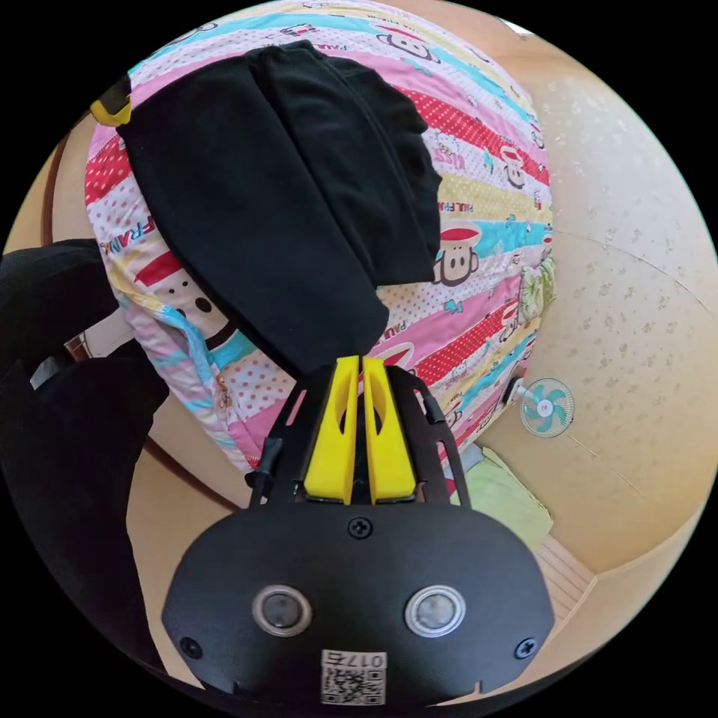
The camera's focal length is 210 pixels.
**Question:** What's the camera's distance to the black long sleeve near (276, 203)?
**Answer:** The photo places the black long sleeve near (276, 203) at a depth of 19.4cm.

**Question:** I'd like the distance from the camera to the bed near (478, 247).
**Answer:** Seen from the camera, the bed near (478, 247) lies at a depth of 43.0cm.

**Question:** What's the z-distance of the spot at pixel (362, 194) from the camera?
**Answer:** In this image, the depth of the spot at pixel (362, 194) is roughly 22.9cm.

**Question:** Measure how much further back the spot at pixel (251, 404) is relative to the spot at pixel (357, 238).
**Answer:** The depth gap between the spot at pixel (357, 238) and the farther spot at pixel (251, 404) is 5.0cm.

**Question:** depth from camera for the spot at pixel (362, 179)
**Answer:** Measured from the camera, the spot at pixel (362, 179) is 21.9cm away.

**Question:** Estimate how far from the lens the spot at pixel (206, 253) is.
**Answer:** The camera depth at the spot at pixel (206, 253) is 18.6cm.

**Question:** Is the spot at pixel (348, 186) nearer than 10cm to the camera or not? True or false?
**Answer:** false

